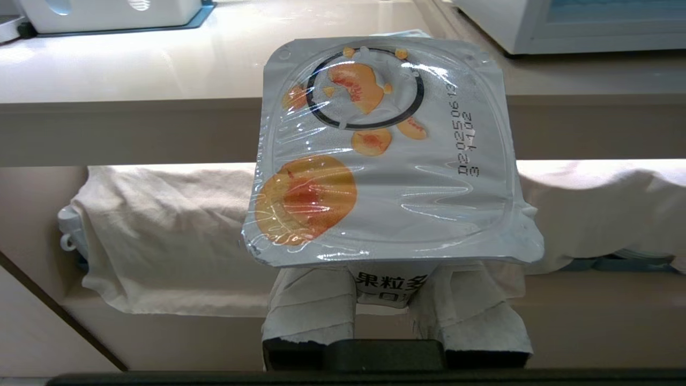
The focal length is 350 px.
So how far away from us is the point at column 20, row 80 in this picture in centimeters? Close to 48.8 cm.
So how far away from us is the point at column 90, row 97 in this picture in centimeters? Close to 43.9 cm.
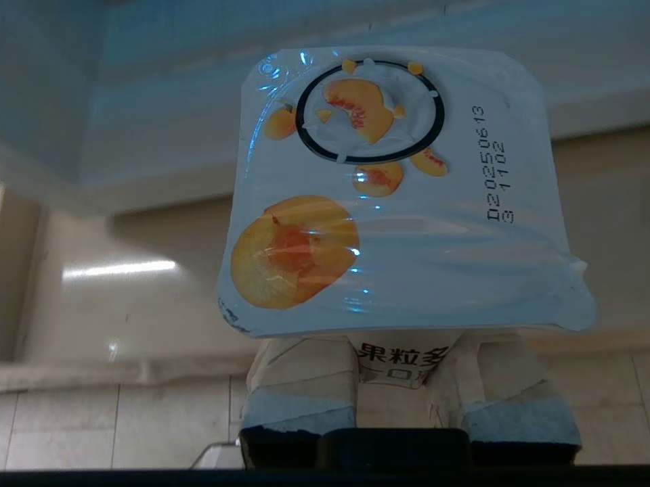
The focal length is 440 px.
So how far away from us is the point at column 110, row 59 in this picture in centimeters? Close to 26.0 cm.
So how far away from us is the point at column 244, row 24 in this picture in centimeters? Close to 24.7 cm.
